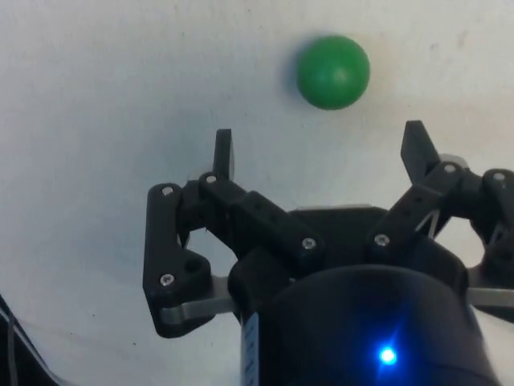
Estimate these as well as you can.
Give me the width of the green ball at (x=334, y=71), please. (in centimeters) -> Maybe 4.3 centimeters.
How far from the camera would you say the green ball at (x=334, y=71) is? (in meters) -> The depth is 0.277 meters.
